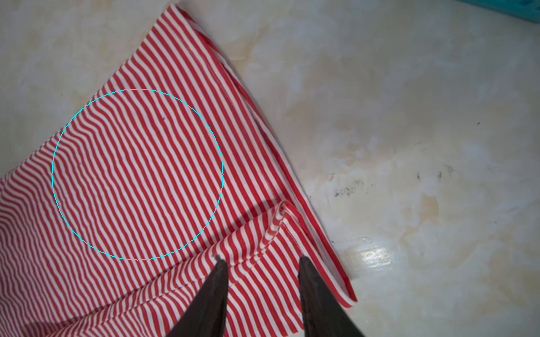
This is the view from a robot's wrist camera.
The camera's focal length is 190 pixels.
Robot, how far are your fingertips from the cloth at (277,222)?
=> Close to 2.9 in.
